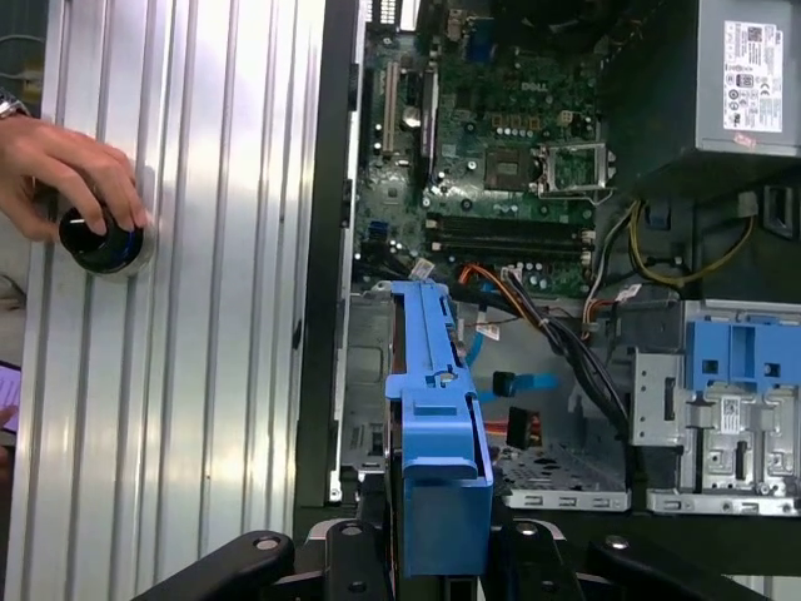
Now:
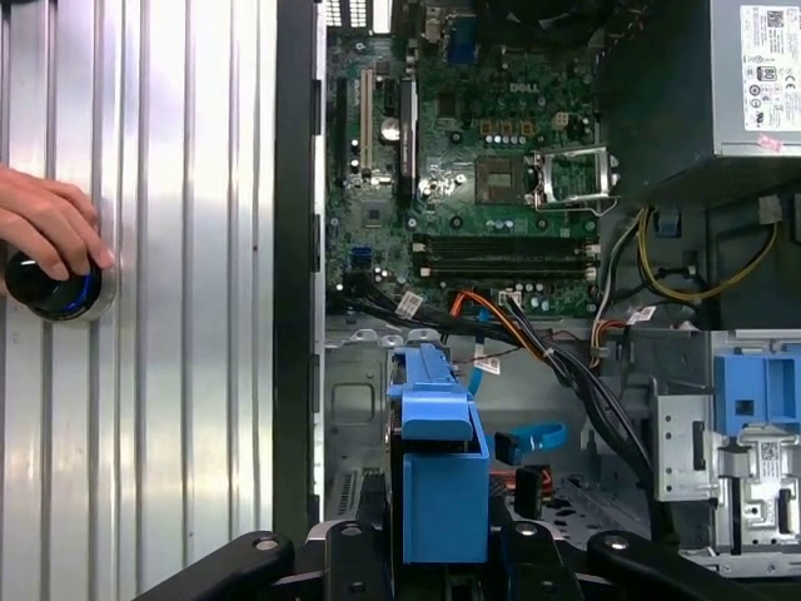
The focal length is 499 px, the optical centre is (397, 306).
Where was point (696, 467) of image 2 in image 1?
[666, 418]
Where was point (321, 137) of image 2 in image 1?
[356, 113]
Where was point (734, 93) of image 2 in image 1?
[715, 96]
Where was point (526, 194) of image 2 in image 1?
[530, 183]
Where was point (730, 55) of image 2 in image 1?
[713, 63]
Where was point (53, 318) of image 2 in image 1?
[95, 270]
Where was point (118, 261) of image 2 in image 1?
[157, 224]
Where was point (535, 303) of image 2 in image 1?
[534, 281]
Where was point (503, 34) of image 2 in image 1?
[518, 37]
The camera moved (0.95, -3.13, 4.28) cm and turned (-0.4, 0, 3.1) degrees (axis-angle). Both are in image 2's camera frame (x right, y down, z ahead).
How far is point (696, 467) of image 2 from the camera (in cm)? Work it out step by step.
Same point in image 1: (666, 418)
Lens distortion: small
Corrected for the turn = (666, 418) rotated by (0.4, 0, -3.1) degrees = (671, 400)
Parallax in y = 400 - 467 = -67 px
Pixels from centre = 400 - 306 = 94 px
Depth = (focal length * move down - pixels from centre * move ahead) / parallax = (499 * (-3.13) - 94 * 4.28) / (-67) = (-1561.87 - 402.32) / (-67) = -1964.19 / (-67) = 29.3 cm
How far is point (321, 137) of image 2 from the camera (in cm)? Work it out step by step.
Same point in image 1: (356, 113)
Lens distortion: small
Corrected for the turn = (356, 113) rotated by (0.4, 0, -3.1) degrees = (345, 111)
Parallax in y = 111 - 137 = -26 px
Pixels from centre = 111 - 306 = -195 px
Depth = (focal length * move down - pixels from centre * move ahead) / parallax = (499 * (-3.13) - (-195) * 4.28) / (-26) = (-1561.87 - (-834.6)) / (-26) = -727.27 / (-26) = 28.0 cm
